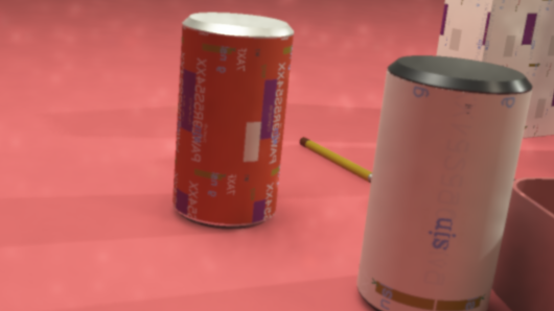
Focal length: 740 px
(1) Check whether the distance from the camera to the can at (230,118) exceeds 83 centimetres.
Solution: No
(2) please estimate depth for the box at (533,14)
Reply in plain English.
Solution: Around 67.3 centimetres.
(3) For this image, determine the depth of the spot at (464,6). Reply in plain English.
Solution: Looks like 66.6 centimetres.
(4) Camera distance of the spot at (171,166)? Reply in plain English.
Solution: 54.4 centimetres from the camera.
